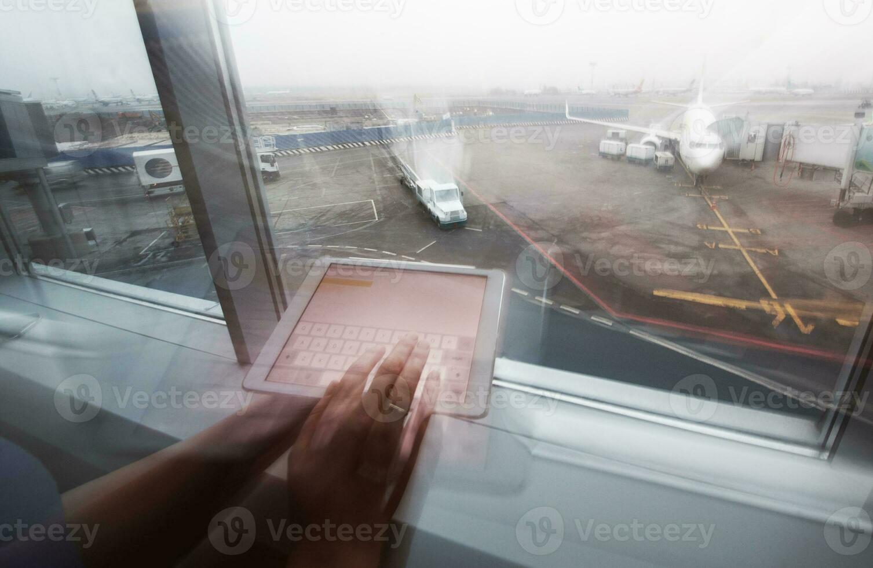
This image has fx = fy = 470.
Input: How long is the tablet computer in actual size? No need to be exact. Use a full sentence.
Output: From one end to the other, the tablet computer is roughly 235 millimeters.
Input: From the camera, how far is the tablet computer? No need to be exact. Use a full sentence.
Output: The distance between the lens and the tablet computer is 478 millimeters.
